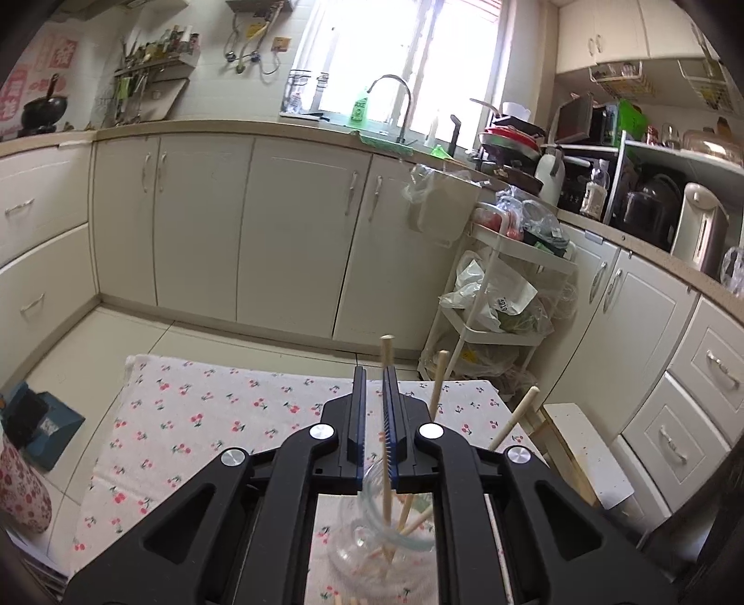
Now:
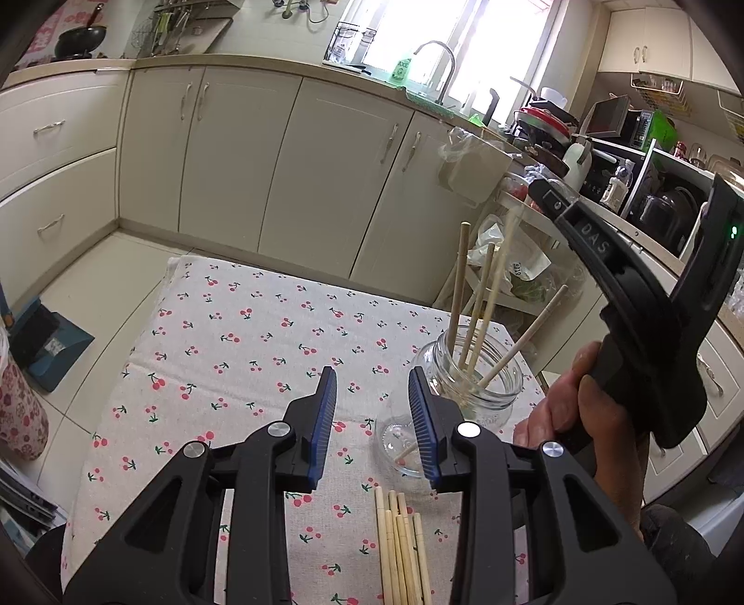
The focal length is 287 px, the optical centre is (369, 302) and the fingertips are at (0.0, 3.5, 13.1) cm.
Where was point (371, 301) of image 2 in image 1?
[331, 387]
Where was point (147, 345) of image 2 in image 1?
[106, 458]
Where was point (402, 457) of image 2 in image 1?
[360, 568]
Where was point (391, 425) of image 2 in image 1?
[351, 528]
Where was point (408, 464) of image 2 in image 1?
[369, 573]
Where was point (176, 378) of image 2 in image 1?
[133, 492]
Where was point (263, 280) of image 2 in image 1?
[214, 379]
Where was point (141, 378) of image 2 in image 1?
[104, 491]
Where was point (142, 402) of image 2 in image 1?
[107, 514]
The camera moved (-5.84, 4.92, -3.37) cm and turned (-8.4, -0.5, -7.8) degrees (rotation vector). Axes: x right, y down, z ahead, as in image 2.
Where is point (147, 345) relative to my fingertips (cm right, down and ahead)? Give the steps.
Match in image 1: (106, 458)
Lens distortion: too large to triangulate
Depth by eye ≈ 20.3 cm
Right of the camera ≈ -20.5 cm
Down from the camera ≈ 3.9 cm
Offset = (right, down, depth) - fingertips = (-20.5, 3.9, 20.3) - (0.0, 3.5, 13.1) = (-20.5, 0.4, 7.2) cm
Between the fingers? no
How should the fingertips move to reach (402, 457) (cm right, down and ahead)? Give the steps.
Match in image 1: (360, 568)
Lens distortion: too large to triangulate
Depth by eye ≈ 21.1 cm
Right of the camera ≈ 2.7 cm
Down from the camera ≈ 12.8 cm
Offset = (right, down, depth) - fingertips = (2.7, 12.8, 21.1) - (0.0, 3.5, 13.1) = (2.7, 9.3, 8.0) cm
Between the fingers? no
